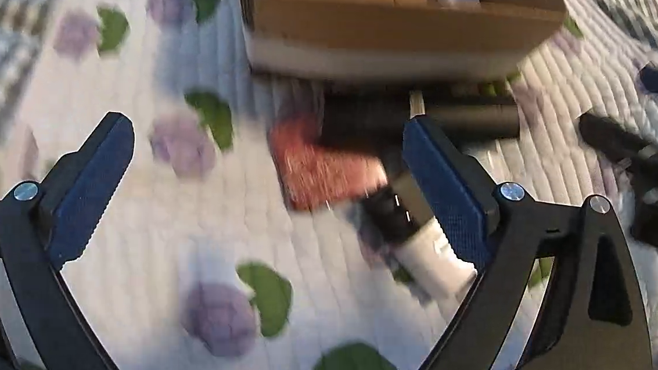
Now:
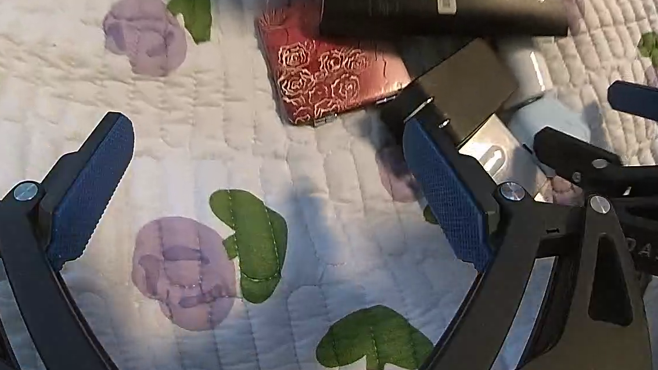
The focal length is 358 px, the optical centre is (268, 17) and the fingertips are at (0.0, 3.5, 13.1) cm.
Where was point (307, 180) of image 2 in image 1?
[306, 253]
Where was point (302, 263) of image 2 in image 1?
[303, 313]
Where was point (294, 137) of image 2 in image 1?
[296, 221]
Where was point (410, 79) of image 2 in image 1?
[386, 179]
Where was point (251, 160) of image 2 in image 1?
[265, 239]
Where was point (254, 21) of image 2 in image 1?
[265, 131]
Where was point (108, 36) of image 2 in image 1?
[155, 149]
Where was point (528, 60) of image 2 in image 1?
[486, 159]
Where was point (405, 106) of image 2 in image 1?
[379, 202]
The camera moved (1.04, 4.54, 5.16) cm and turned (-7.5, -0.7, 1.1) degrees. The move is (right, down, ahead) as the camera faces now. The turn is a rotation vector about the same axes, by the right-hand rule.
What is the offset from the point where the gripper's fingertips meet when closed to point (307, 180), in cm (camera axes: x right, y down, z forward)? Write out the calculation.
Same point in image 1: (306, 253)
Lens distortion: too large to triangulate
Depth by eye ≈ 14.8 cm
Right of the camera ≈ 1.8 cm
Down from the camera ≈ 7.3 cm
Offset = (right, down, depth) − fingertips = (1.8, 7.3, 14.8) − (0.0, 3.5, 13.1) = (1.8, 3.8, 1.7) cm
Between the fingers? no
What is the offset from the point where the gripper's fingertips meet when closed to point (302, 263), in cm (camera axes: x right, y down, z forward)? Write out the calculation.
Same point in image 1: (303, 313)
Lens distortion: too large to triangulate
Depth by eye ≈ 11.6 cm
Right of the camera ≈ 1.4 cm
Down from the camera ≈ 9.7 cm
Offset = (right, down, depth) − fingertips = (1.4, 9.7, 11.6) − (0.0, 3.5, 13.1) = (1.4, 6.2, -1.5) cm
Between the fingers? no
